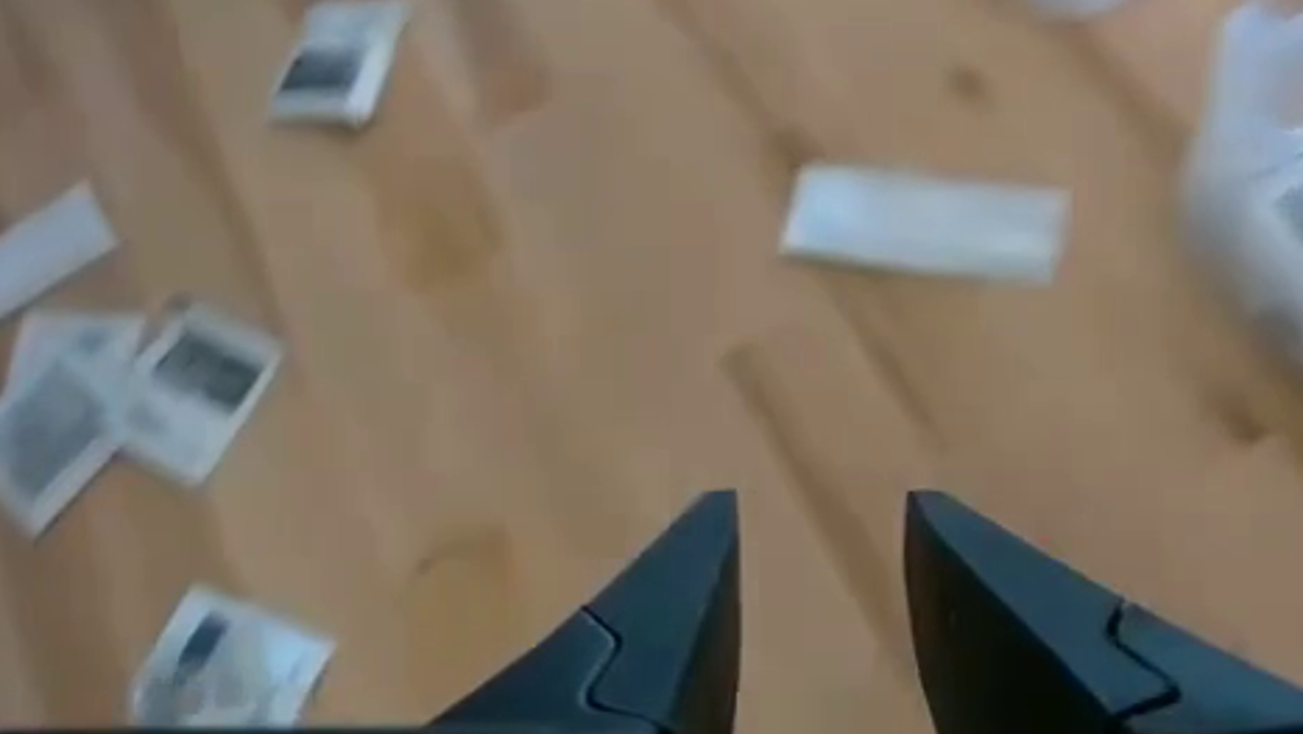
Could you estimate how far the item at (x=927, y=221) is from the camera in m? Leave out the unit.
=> 0.306
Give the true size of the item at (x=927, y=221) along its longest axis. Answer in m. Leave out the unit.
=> 0.092
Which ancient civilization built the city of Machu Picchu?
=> The Inca
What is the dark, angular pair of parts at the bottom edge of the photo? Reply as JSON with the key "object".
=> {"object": "gripper fingers"}
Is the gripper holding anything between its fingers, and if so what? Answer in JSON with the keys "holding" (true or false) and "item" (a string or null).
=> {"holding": false, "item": null}
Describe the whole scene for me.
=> A blurry view looks down on a light brown wooden surface with visible grain and knots. Several small, flat, whitish packets or pieces lie scattered on it, mostly toward the left, some with dark markings, and a plain white rectangular piece lies to the upper right. A whitish object is partly cut off at the right edge, and two dark gripper fingers reach in from the bottom.
